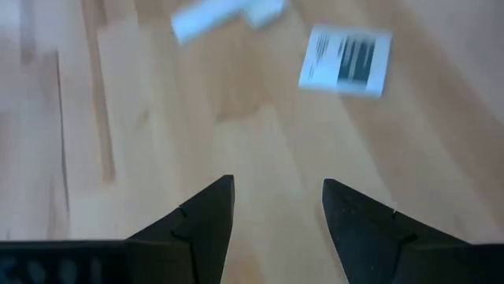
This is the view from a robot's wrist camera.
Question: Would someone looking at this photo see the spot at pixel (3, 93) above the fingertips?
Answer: Yes.

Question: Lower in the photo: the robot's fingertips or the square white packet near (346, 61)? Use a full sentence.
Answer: The robot's fingertips are lower in the photo.

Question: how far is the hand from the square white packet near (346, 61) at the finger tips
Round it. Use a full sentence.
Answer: Measured at the fingertips, my distance to the square white packet near (346, 61) is 12 centimetres.

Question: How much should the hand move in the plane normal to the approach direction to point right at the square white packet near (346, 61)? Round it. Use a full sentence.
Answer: In the end effector's frame, pointing the fingers straight at the square white packet near (346, 61) calls for a shift of 6 centimetres to the right and 5 centimetres up.

